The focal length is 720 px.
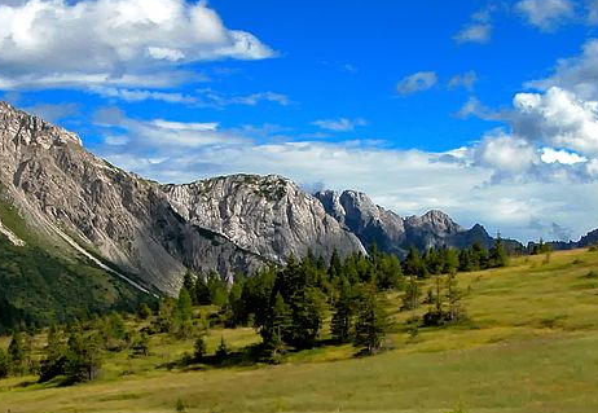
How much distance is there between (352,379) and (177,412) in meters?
17.2

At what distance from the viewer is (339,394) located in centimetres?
5533

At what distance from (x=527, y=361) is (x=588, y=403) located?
14794 millimetres

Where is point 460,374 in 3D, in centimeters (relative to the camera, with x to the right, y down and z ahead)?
(1282, 1343, 5669)

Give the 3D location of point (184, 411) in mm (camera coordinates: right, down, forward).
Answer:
(-8296, 14841, 51417)

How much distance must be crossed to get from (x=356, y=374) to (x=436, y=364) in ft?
23.2

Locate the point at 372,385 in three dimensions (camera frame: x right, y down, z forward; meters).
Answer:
(5.92, 14.50, 57.62)

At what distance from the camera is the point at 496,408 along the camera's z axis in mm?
43534

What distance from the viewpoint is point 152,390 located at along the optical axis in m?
71.5

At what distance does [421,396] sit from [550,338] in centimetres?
2167

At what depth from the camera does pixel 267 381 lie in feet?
213

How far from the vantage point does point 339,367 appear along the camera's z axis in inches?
2761

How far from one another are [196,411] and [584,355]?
98.8 ft

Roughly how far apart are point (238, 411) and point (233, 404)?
2.48 m

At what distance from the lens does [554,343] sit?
6185 centimetres

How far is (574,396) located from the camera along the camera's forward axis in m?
44.7

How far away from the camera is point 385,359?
234ft

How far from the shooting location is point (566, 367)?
2071 inches
